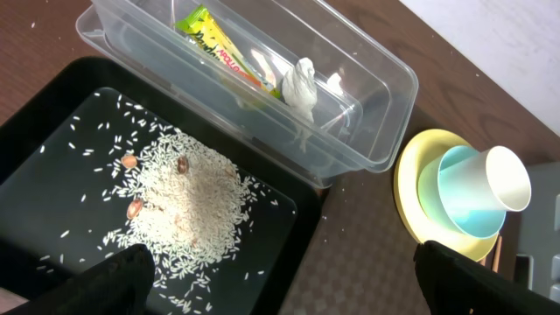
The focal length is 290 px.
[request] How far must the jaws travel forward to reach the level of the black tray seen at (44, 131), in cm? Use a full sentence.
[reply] Only counting the approach direction, the black tray seen at (44, 131) is forward of the fingertip plane by 16.6cm.
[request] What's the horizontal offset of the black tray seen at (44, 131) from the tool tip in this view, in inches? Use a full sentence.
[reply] For the fingers to line up with the black tray seen at (44, 131), the hand should shift 8.4in to the left.
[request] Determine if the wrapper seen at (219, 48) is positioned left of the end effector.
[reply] yes
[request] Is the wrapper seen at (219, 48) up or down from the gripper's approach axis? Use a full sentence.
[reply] For pointing at the wrapper seen at (219, 48), the required vertical shift in the gripper frame is up.
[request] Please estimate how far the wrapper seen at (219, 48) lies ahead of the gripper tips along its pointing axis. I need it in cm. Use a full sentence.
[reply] Ignoring sideways offset, the wrapper seen at (219, 48) is ahead of the fingertips along the tool axis by 27.2cm.
